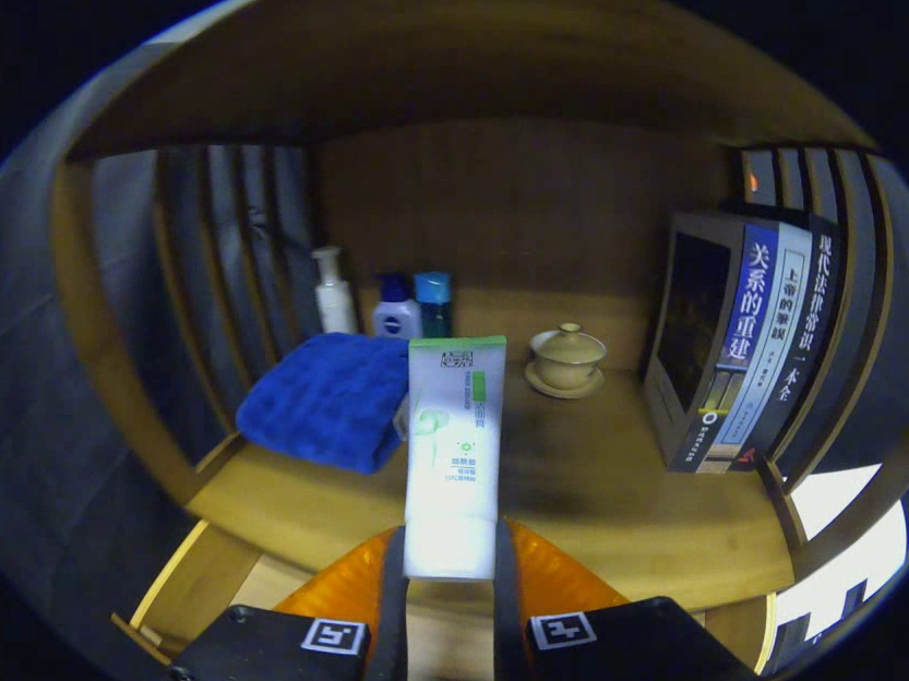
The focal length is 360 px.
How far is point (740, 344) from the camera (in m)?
0.190
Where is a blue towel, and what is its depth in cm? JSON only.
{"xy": [321, 405], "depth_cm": 31.6}
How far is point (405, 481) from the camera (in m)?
0.299
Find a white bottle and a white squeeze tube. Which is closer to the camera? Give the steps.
White bottle: pixel (335, 293), depth ≈ 43.1 cm
White squeeze tube: pixel (456, 363), depth ≈ 14.2 cm
Comparison: 14.2 < 43.1
Answer: white squeeze tube
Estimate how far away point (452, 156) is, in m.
0.335
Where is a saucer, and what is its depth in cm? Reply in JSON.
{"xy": [593, 385], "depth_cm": 39.3}
